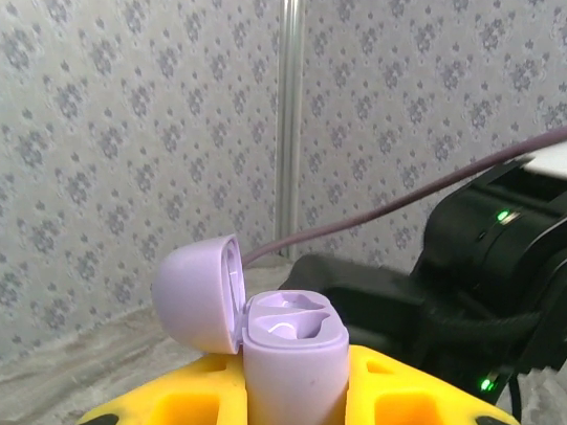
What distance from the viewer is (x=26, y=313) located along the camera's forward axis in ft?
2.02

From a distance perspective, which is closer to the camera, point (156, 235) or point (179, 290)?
point (179, 290)

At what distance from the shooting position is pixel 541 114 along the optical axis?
2.215 ft

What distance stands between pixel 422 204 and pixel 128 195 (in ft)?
1.85

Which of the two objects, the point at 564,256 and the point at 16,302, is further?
the point at 16,302

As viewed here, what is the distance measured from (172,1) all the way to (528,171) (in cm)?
68.1

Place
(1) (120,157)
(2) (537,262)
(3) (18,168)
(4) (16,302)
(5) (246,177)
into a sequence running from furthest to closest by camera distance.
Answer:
(5) (246,177)
(1) (120,157)
(4) (16,302)
(3) (18,168)
(2) (537,262)

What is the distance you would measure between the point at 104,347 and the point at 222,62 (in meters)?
0.56

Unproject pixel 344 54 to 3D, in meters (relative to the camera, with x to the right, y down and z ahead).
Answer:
(0.130, -0.337, 0.883)

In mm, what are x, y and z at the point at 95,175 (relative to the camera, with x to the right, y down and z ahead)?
(-298, -59, 650)

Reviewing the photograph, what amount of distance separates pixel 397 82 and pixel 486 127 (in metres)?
0.19

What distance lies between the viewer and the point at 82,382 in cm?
52.2

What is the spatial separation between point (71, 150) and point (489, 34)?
0.71 metres

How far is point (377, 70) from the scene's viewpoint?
2.769ft

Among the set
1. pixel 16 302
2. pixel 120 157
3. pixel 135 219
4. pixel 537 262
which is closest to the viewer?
pixel 537 262

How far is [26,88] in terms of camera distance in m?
0.55

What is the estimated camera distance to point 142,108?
690 millimetres

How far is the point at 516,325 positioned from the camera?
0.532ft

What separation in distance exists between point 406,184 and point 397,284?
702 mm

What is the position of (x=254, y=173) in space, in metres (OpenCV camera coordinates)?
(-0.068, -0.091, 0.956)

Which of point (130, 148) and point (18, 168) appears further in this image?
point (130, 148)

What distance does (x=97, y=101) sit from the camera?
0.63m

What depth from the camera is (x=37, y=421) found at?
0.46 m
